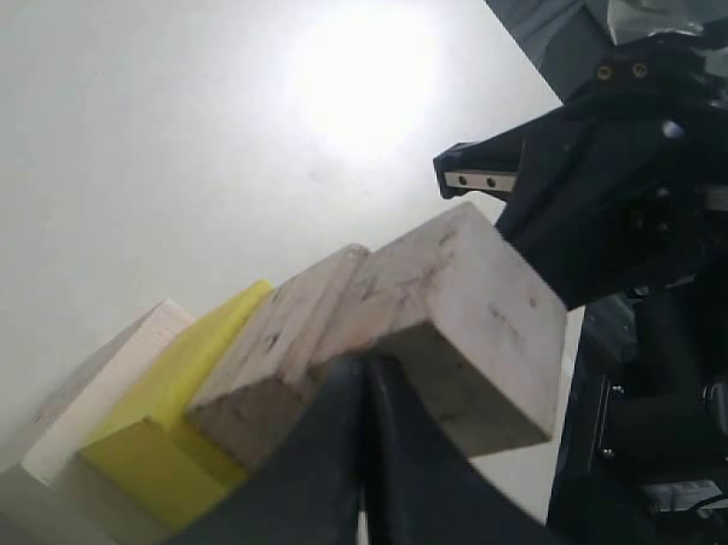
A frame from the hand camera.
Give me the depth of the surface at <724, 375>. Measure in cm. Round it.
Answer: 49 cm
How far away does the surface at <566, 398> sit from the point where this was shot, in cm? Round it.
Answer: 55 cm
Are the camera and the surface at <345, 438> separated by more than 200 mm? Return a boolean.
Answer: False
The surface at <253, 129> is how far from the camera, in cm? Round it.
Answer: 41 cm
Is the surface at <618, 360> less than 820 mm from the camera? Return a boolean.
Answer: False
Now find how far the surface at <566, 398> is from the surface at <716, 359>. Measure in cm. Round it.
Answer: 96 cm
